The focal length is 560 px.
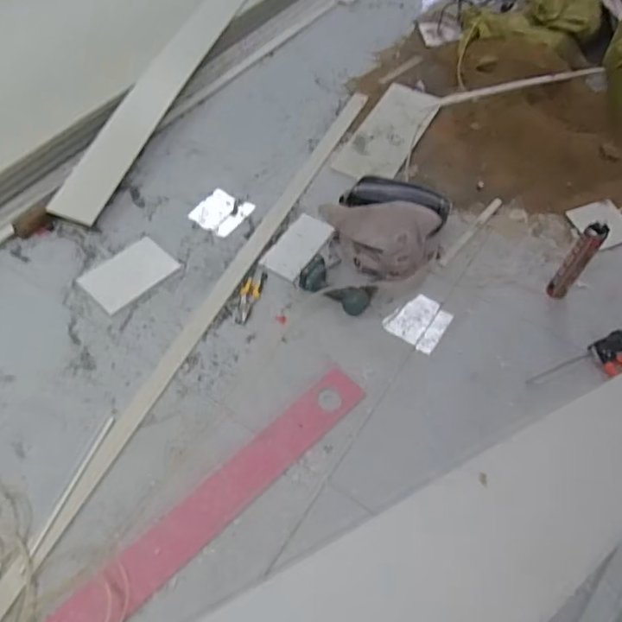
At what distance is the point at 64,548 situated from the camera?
1232 millimetres

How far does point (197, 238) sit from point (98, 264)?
0.984ft

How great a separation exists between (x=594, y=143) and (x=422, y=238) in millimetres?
688

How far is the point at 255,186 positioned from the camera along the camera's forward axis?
1799 mm

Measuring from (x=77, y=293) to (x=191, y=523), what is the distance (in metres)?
0.731

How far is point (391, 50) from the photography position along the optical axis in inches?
79.18

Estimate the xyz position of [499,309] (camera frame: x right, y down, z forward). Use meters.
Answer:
(0.540, -0.004, 1.594)

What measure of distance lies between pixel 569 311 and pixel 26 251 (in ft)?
5.115

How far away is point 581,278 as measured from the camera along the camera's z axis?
5.110 feet

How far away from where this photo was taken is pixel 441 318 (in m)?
1.588

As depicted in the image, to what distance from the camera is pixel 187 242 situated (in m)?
1.688

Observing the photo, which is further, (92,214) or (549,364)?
(92,214)

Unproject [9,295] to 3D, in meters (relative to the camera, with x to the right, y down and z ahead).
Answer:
(-0.851, -0.045, 1.569)

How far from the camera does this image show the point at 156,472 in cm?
134.8

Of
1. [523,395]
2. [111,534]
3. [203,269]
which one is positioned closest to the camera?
[111,534]

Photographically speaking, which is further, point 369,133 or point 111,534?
point 369,133

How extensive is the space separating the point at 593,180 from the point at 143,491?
5.116ft

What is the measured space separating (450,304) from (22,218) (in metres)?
1.283

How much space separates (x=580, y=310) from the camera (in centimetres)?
152.8

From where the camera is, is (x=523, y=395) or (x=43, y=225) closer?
(x=523, y=395)

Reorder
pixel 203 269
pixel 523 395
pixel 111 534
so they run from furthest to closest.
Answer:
pixel 203 269 > pixel 523 395 > pixel 111 534

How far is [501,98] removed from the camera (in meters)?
1.763

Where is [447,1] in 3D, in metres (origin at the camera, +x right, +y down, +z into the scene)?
(0.504, -1.148, 2.062)
